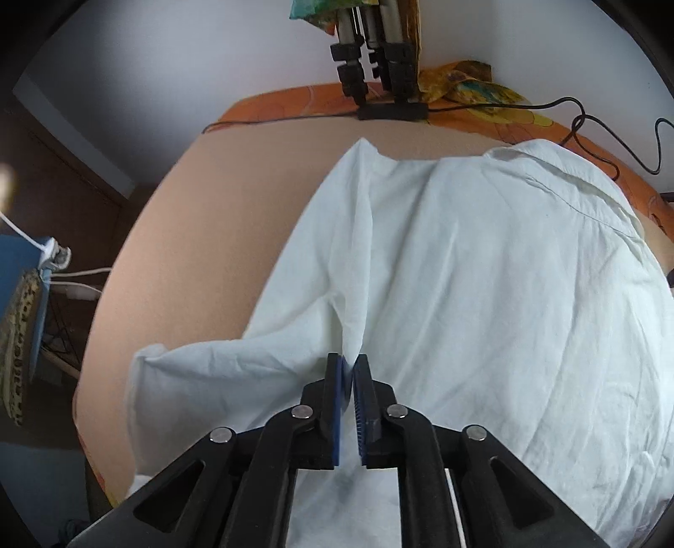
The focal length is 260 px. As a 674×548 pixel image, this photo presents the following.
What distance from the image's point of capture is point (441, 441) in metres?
0.066

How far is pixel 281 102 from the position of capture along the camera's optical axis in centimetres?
27.9

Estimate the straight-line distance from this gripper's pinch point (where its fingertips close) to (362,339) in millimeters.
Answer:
16

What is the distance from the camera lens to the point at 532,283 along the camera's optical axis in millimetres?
126

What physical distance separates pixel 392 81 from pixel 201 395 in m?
0.309

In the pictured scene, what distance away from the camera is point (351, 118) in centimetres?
22.5

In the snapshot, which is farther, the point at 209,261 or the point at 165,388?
the point at 209,261

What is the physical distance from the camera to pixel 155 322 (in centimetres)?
20.1

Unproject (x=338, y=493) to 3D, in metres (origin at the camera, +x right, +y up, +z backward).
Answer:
(-0.001, -0.113, -0.113)

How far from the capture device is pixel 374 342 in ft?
0.455

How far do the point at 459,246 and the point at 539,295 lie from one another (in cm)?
6.1

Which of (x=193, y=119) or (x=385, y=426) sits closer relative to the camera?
(x=385, y=426)

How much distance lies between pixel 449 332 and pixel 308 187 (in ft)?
0.511

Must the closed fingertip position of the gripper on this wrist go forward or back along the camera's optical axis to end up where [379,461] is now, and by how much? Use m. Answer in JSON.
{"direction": "back", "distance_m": 0.065}

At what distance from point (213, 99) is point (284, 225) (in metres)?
0.406

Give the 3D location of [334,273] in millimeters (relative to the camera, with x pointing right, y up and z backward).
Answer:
(-3, 11, -152)

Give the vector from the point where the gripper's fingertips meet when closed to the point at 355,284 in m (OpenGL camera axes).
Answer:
(0.007, 0.041, -0.010)

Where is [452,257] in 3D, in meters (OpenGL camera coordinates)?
(0.067, 0.021, -0.143)

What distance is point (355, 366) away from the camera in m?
0.112

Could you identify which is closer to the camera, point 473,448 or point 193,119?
point 473,448

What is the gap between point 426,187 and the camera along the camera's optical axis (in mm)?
162

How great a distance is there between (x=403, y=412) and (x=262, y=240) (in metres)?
0.166

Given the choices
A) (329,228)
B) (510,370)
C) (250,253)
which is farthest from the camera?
(250,253)

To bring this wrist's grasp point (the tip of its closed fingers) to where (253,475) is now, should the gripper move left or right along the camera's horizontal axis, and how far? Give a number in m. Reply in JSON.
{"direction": "left", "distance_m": 0.022}

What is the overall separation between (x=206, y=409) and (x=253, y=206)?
0.551 ft

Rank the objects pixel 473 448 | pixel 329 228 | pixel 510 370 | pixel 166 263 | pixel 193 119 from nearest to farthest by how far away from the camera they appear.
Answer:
1. pixel 473 448
2. pixel 510 370
3. pixel 329 228
4. pixel 166 263
5. pixel 193 119

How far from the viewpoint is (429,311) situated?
0.137 metres
